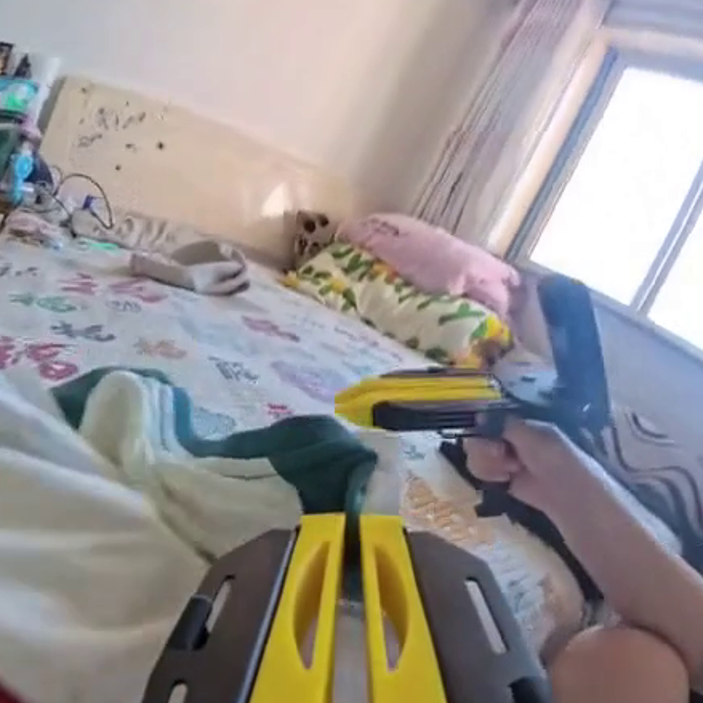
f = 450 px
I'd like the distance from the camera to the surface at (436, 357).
Looks like 1772 mm.

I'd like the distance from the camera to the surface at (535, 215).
Looks like 2569 mm.

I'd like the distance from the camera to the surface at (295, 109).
Looks like 2548 mm.

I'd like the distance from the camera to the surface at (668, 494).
Looks like 1232 mm.

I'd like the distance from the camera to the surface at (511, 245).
Looks like 2644 mm.

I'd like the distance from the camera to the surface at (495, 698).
Looks like 56 mm.

